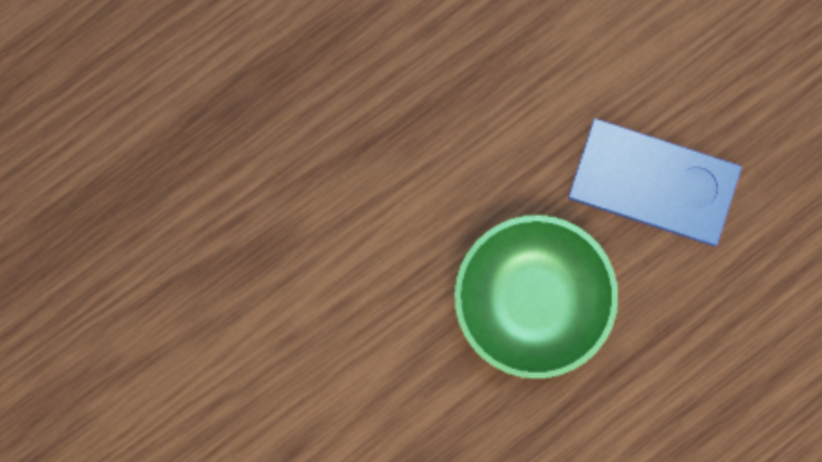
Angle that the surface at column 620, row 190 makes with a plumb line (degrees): 90
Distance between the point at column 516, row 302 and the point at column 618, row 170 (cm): 10
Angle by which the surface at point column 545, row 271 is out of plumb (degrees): 90
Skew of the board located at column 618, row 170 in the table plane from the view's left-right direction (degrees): 19
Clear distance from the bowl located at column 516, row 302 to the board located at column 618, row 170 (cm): 2
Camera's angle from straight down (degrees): 8
